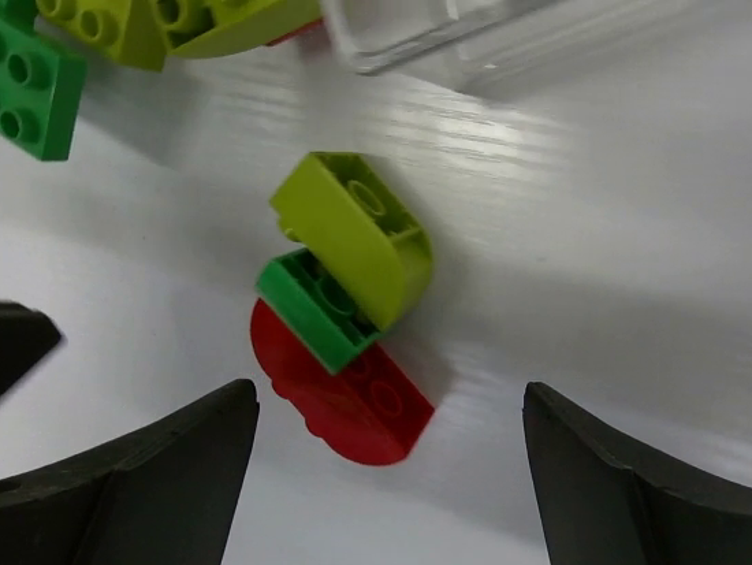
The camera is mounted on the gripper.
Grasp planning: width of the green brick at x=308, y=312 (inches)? Approximately 0.7in
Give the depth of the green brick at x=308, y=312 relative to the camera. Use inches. Approximately 5.6in
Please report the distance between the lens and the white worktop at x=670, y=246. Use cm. Approximately 14.5cm
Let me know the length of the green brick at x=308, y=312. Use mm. Approximately 33mm
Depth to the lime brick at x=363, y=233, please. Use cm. Approximately 13.8cm
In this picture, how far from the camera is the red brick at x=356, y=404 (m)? Approximately 0.157m
